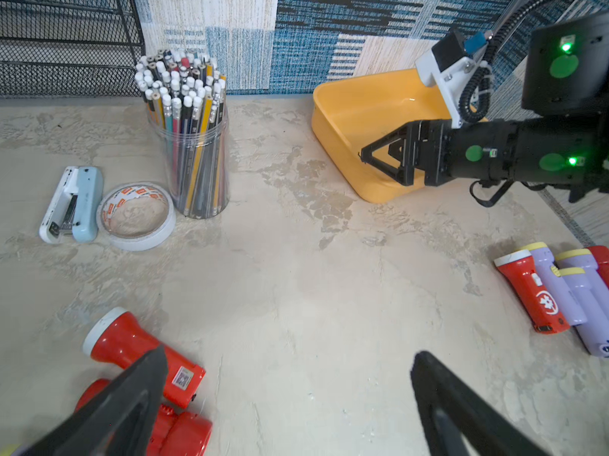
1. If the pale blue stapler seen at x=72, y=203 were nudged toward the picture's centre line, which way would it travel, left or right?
right
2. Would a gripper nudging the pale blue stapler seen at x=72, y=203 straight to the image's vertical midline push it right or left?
right
